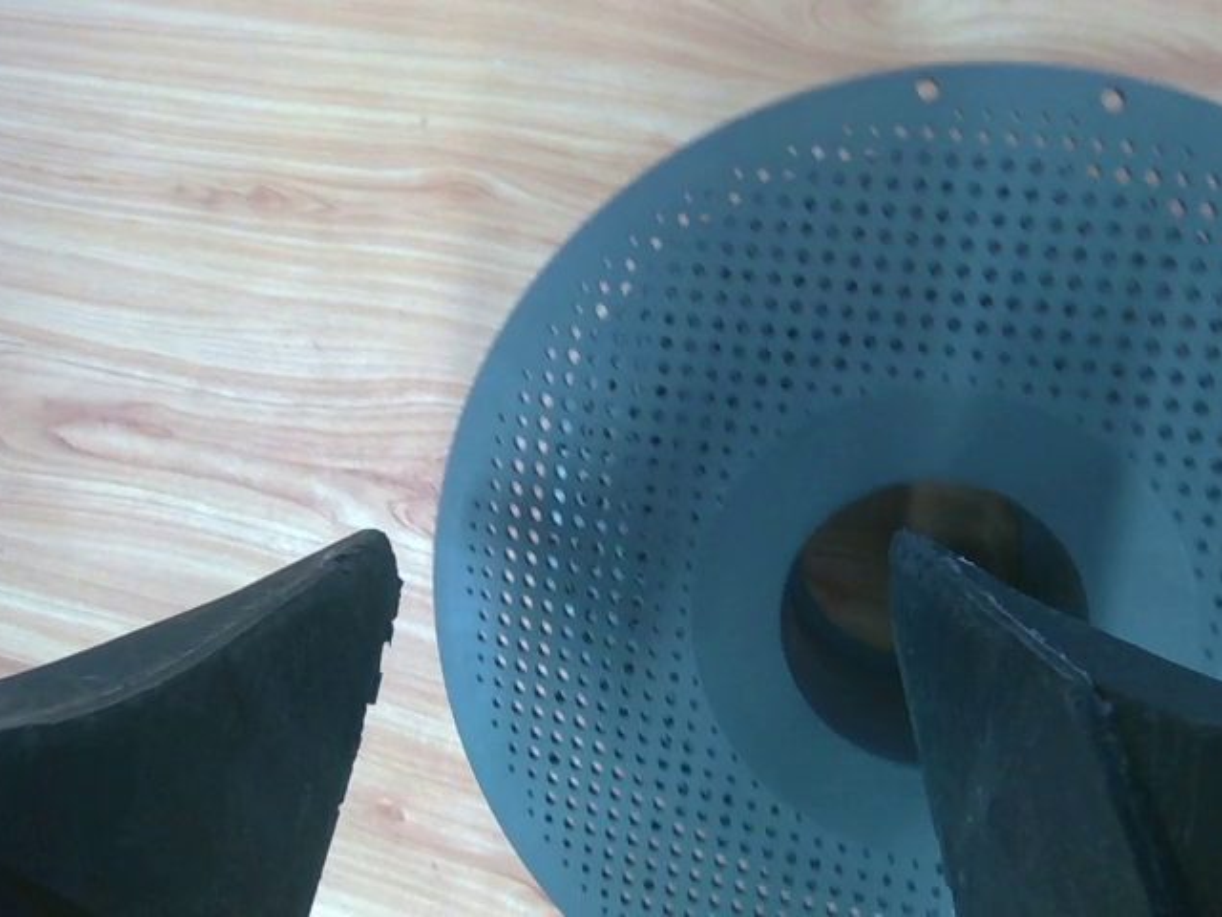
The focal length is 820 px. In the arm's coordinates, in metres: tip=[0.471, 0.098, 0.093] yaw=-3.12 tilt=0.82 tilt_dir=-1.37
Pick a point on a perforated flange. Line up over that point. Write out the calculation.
Perforated flange: at (1009, 277)
Going straight down, the gripper lands at: (644, 543)
Offset right in the picture ≈ 0.064 m
Offset up in the picture ≈ 0.048 m
Picture right, in the arm's axes = (cos(yaw), sin(yaw)) = (cos(-3.12), sin(-3.12)) = (-1.000, -0.022)
Picture up, in the arm's axes = (-sin(yaw), cos(yaw)) = (0.022, -1.000)
Move = offset right · picture right + offset up · picture up = 0.064 · (-1.000, -0.022) + 0.048 · (0.022, -1.000) = (-0.063, -0.049) m
Target = tip + move = (0.471, 0.098) + (-0.063, -0.049) = (0.408, 0.049) m
Length of the move = √((-0.063)² + (-0.049)²) = 0.080 m
Lined up before the move (within 0.02 m)? 0.080 ≥ 0.02, so no
